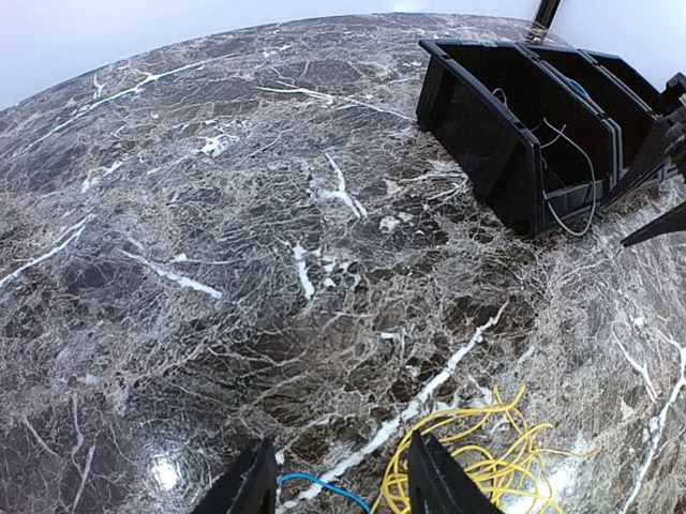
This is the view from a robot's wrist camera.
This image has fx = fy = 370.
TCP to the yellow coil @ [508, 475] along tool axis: 41 mm
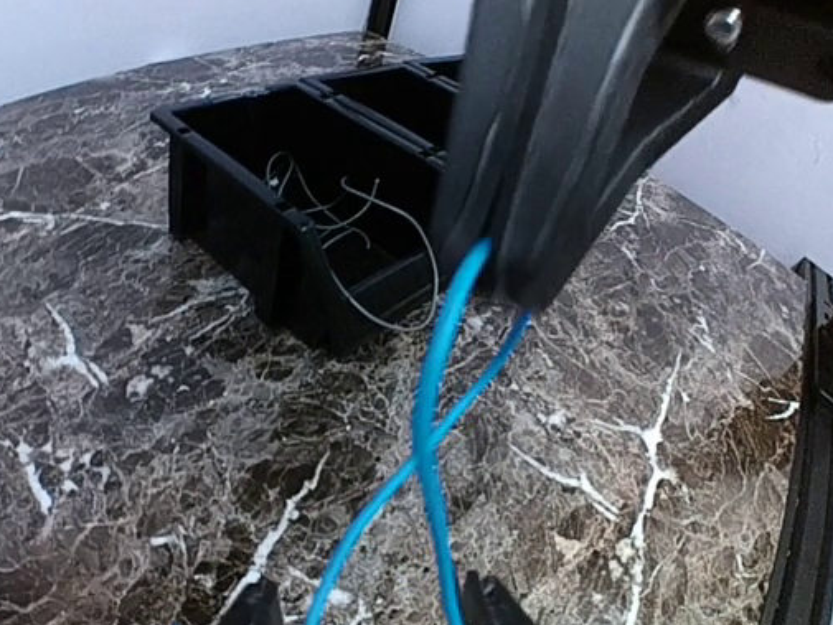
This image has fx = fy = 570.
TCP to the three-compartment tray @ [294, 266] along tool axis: 200 mm
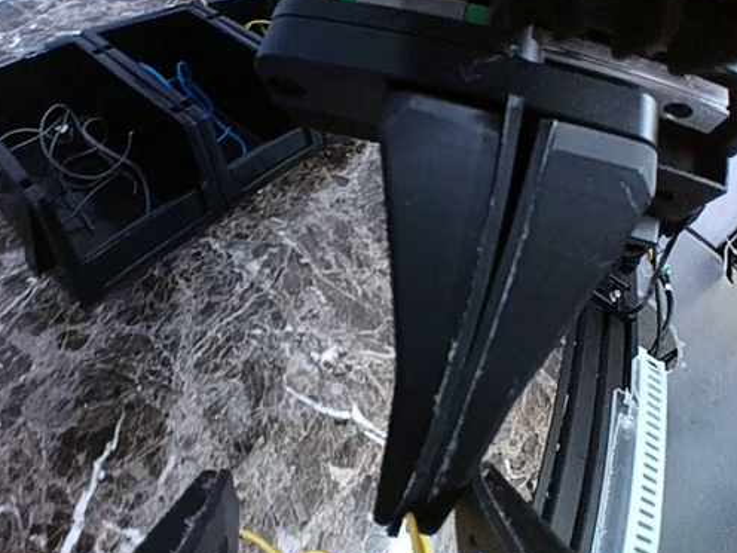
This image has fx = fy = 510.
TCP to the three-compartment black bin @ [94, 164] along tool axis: 277 mm
